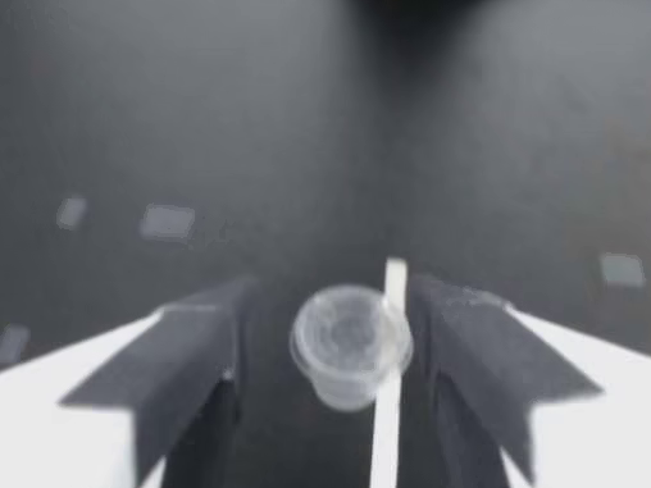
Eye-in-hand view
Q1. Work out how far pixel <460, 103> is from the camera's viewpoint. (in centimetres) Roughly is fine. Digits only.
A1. 46

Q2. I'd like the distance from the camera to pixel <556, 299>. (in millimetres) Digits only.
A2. 359

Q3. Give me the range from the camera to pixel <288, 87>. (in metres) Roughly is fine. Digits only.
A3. 0.46

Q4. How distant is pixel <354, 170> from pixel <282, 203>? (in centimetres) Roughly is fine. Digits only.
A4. 4

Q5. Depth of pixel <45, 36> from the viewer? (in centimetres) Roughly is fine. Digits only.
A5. 49

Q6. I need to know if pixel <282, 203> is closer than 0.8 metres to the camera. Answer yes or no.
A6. yes

